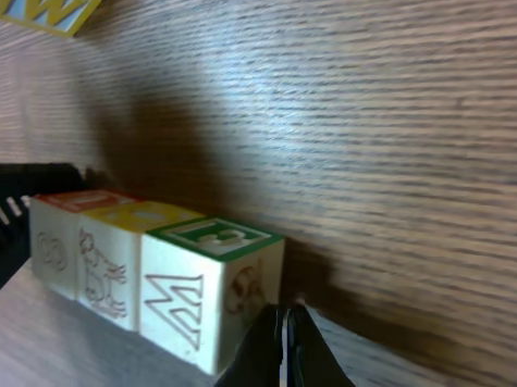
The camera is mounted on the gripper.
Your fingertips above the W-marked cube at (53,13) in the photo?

no

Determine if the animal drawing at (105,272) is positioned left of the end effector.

yes

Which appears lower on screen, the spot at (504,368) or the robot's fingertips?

the spot at (504,368)

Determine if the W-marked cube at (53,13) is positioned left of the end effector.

yes

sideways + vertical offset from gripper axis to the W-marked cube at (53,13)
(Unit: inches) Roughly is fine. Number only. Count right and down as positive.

(-3, -3)

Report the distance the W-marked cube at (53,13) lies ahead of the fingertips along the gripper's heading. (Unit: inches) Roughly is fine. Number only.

3

